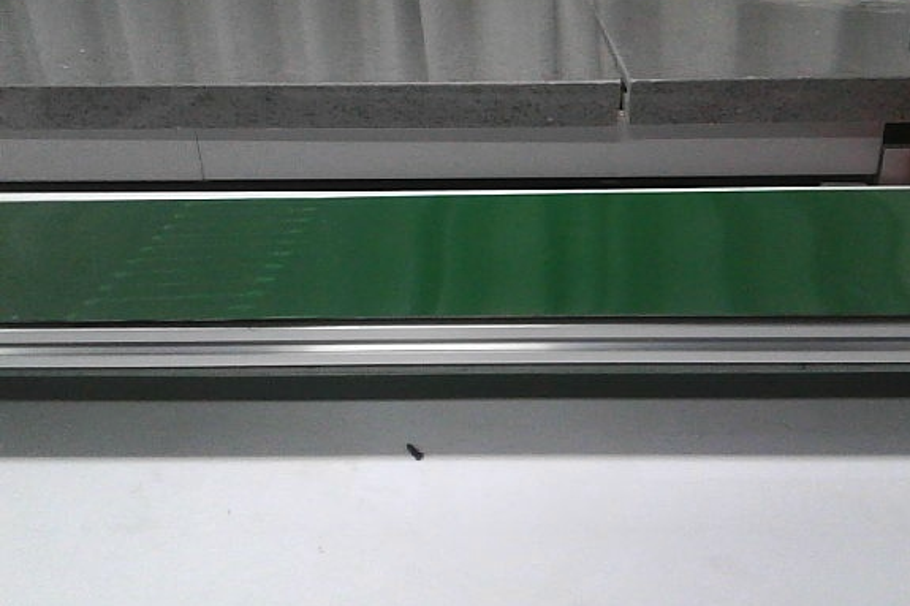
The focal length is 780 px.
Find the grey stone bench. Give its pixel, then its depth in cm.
(763, 84), 63.4 cm
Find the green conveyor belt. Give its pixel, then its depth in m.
(906, 252), 0.388 m
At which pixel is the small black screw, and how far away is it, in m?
(418, 454), 0.361 m
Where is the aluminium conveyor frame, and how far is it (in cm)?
(746, 344), 34.5 cm
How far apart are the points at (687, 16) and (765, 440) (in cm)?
104.5
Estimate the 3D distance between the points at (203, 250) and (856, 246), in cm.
33.8
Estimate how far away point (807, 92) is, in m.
0.635
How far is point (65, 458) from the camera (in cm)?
36.1
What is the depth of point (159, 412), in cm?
39.4
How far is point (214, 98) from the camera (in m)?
0.656
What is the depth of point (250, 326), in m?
0.344
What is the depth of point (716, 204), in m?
0.448
